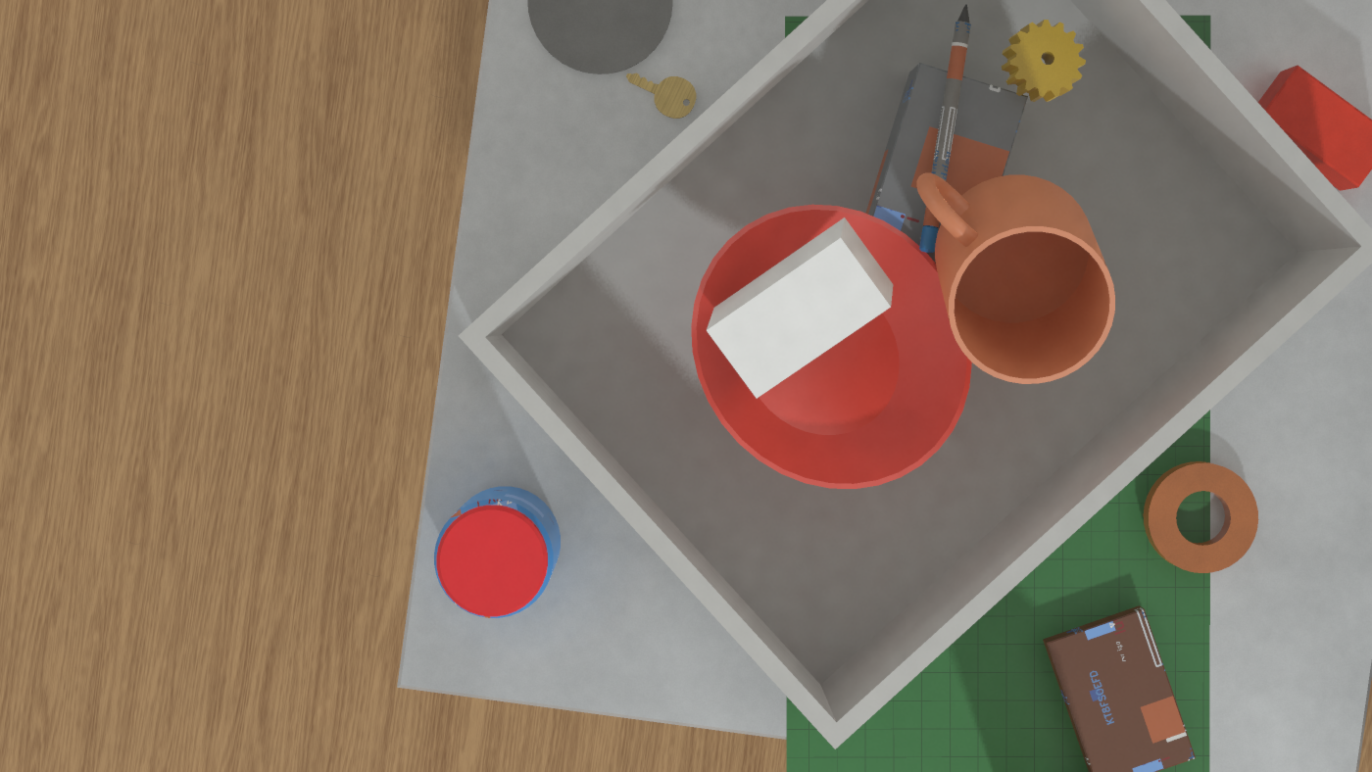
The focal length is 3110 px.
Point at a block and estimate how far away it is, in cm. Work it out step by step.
Pixel: (801, 308)
Opposite edges: (727, 359), (873, 258)
Size in pixels = √((873 − 727)² + (359 − 258)²) = 178 px
True size ≈ 9.5 cm
Depth = focal length × true size ÷ size in pixels = 3110 × 9.5 ÷ 178 = 166.0 cm
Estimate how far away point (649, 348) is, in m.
1.827
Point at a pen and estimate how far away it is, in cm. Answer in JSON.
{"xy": [947, 120], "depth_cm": 174.2}
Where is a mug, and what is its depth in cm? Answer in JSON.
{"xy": [1020, 279], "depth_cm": 173.3}
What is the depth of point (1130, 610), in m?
1.827
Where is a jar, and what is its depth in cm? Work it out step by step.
Pixel: (498, 552)
Opposite edges: (457, 510), (540, 594)
Size in pixels = √((540 − 457)² + (594 − 510)²) = 118 px
True size ≈ 6.4 cm
Depth = focal length × true size ÷ size in pixels = 3110 × 6.4 ÷ 118 = 168.7 cm
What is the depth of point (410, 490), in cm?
245.3
